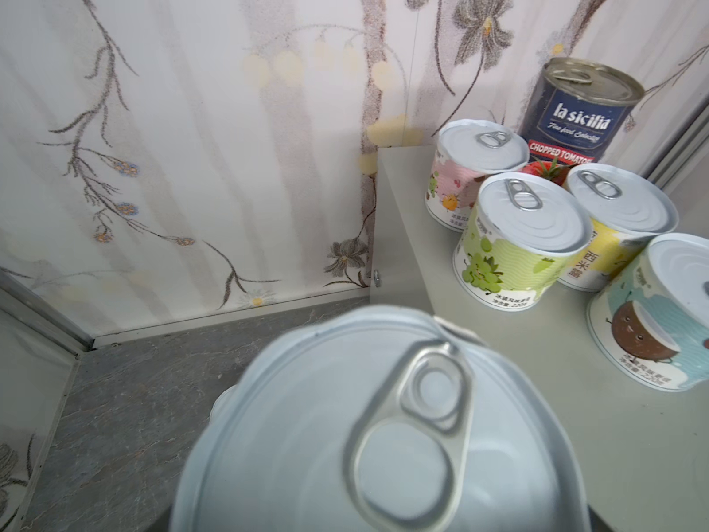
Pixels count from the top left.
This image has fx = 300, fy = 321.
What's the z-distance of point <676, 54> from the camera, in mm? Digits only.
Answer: 430
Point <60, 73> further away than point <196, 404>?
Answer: no
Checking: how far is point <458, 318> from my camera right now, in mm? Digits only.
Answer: 208
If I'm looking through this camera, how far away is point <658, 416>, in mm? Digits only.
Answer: 166
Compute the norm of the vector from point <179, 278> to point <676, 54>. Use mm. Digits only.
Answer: 908
